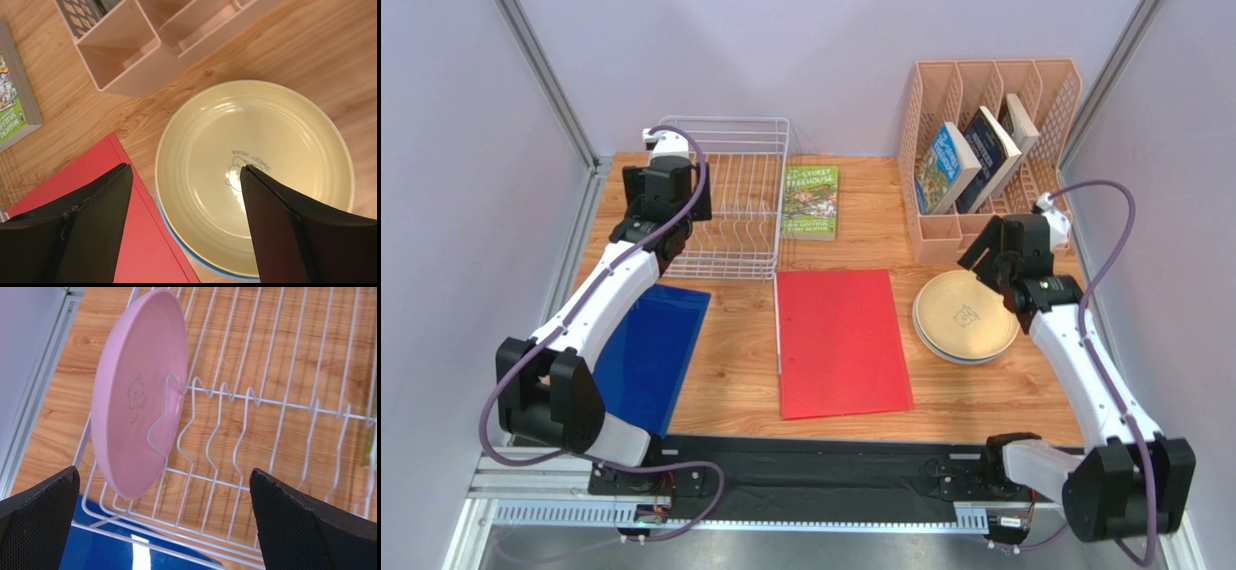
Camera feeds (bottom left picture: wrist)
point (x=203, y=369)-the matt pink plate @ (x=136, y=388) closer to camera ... matt pink plate @ (x=136, y=388)
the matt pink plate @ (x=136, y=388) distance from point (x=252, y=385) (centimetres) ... 17.7
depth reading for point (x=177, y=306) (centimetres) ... 28.6
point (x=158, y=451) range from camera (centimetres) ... 33.7
